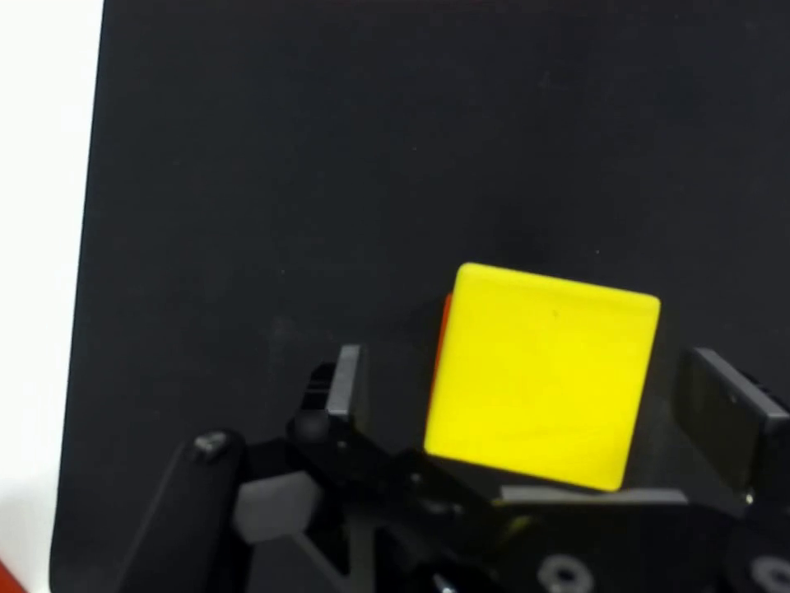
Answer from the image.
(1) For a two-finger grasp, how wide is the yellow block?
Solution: Roughly 5.6 centimeters.
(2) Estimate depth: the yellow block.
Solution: 16.7 centimeters from the camera.
